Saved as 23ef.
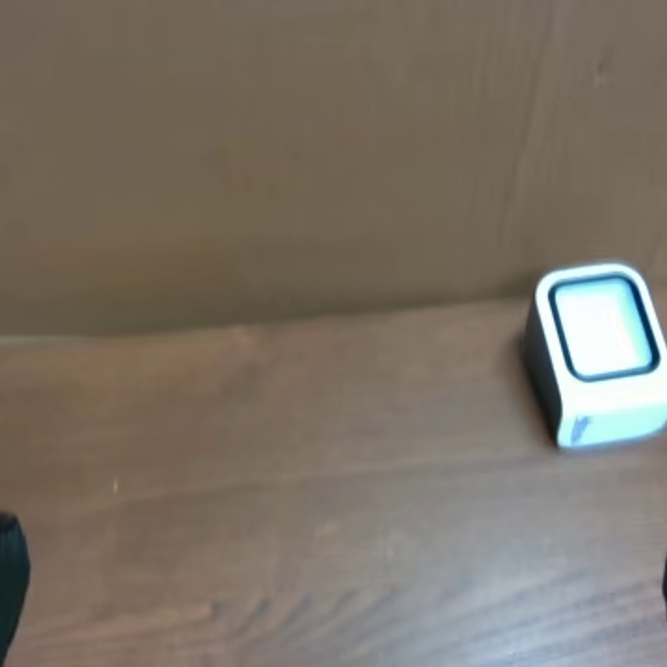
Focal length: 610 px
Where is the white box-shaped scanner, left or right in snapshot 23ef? Right.
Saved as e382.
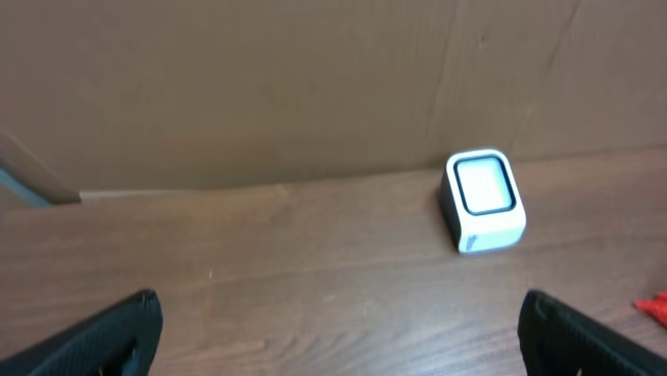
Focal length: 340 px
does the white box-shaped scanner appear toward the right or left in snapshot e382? Right.
